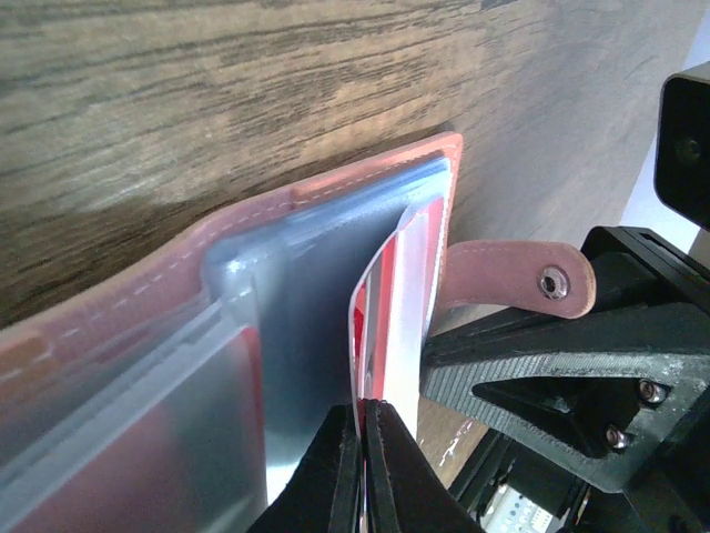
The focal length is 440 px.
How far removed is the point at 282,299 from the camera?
75mm

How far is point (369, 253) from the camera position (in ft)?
0.296

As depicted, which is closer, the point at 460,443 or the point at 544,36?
the point at 544,36

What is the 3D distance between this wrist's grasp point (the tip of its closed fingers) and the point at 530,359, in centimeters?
5.7

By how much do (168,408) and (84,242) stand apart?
2.6cm

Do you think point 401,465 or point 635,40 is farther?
point 635,40

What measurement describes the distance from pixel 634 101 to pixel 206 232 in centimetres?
32.2

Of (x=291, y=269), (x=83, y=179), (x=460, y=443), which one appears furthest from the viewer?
(x=460, y=443)

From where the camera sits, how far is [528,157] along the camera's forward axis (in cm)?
16.7

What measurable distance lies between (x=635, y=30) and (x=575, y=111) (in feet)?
0.238

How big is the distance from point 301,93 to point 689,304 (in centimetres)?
12.3

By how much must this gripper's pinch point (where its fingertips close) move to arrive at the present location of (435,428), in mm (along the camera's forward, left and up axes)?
(121, -37, -44)

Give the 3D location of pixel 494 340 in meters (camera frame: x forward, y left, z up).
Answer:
(0.129, -0.040, -0.021)

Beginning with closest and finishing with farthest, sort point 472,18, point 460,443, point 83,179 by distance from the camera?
point 83,179, point 472,18, point 460,443

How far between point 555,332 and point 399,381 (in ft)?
0.154

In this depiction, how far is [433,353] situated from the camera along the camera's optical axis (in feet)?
0.434

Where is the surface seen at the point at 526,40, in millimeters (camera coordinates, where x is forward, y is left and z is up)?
(126, -49, 67)

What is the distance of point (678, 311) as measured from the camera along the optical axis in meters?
0.122

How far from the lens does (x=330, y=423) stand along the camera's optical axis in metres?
0.080

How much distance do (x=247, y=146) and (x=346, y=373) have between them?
0.056 meters

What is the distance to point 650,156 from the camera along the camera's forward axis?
479 millimetres

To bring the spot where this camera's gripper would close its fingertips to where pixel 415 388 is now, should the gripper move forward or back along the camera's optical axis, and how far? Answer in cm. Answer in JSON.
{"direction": "forward", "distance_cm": 3.9}

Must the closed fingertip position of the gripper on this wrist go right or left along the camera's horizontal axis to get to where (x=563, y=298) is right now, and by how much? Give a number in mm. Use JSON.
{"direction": "right", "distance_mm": 55}

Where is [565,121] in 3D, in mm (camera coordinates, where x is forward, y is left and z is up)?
(186, -89, 64)

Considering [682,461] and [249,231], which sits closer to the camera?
[249,231]

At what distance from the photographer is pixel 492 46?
11.1 cm

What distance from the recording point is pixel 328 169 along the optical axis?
3.22 inches
